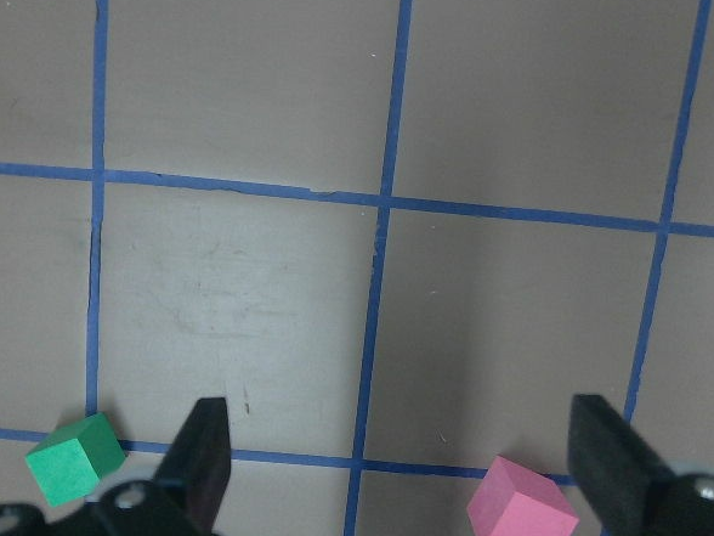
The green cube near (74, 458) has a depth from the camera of 450 mm.
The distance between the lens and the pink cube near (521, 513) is 460 mm.
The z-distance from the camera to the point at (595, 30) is 456 mm.
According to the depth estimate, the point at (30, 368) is 486 mm from the camera.
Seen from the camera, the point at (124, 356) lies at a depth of 486 mm.
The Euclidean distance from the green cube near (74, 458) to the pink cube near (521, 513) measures 362 mm.
